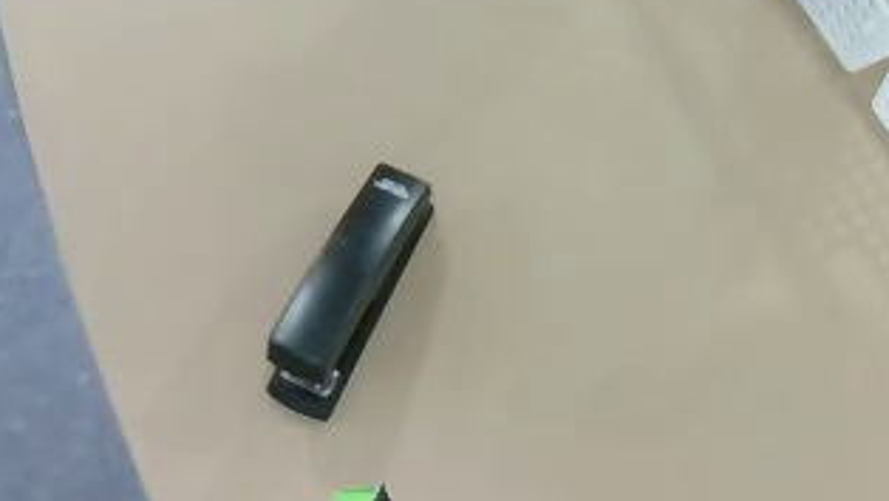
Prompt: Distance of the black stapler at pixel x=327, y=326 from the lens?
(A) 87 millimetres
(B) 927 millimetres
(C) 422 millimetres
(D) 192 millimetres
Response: C

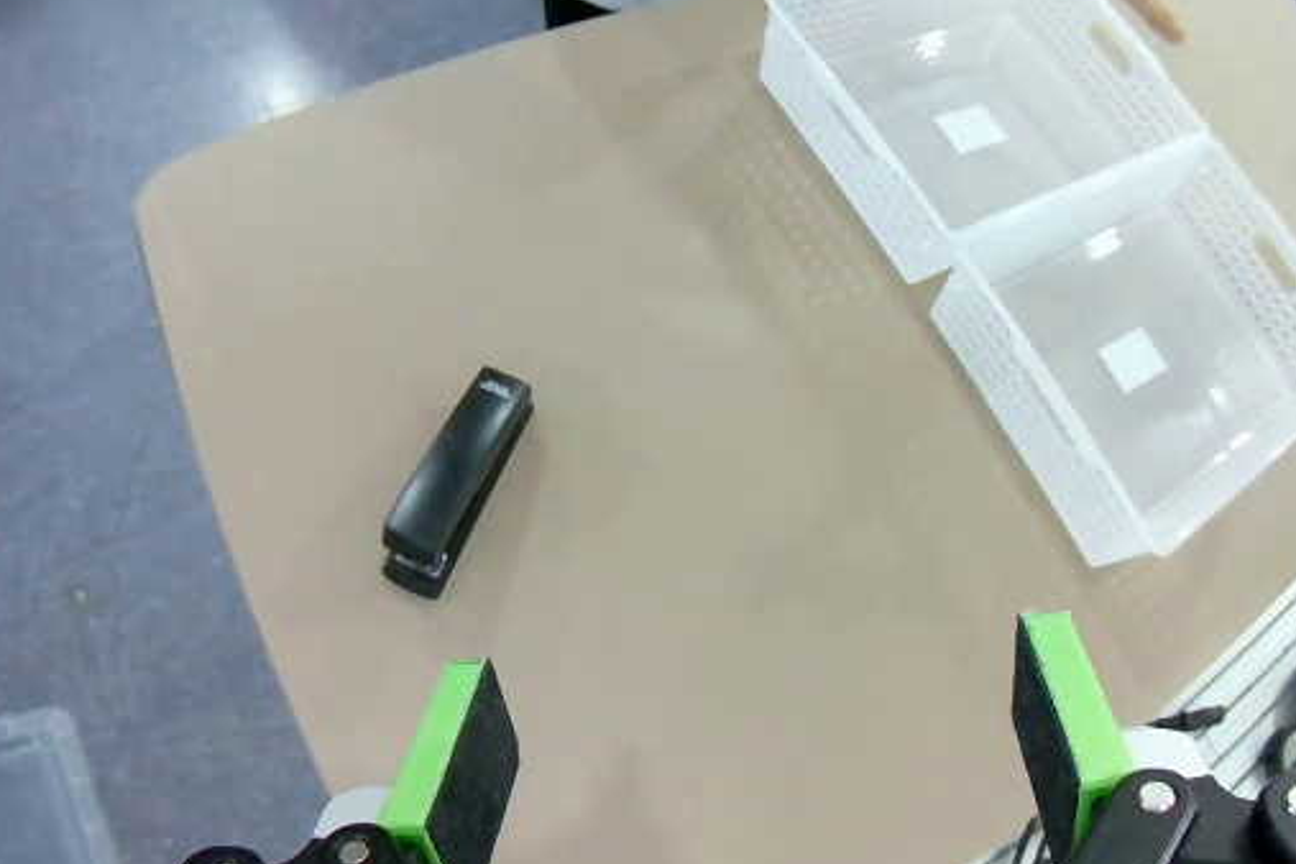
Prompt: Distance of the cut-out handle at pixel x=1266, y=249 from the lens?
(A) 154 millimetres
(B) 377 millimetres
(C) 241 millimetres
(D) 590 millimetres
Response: D

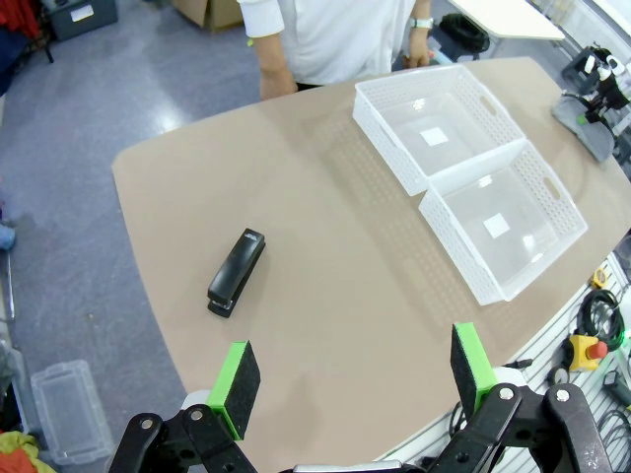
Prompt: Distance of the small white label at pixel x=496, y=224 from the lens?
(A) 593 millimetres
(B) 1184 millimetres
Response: A

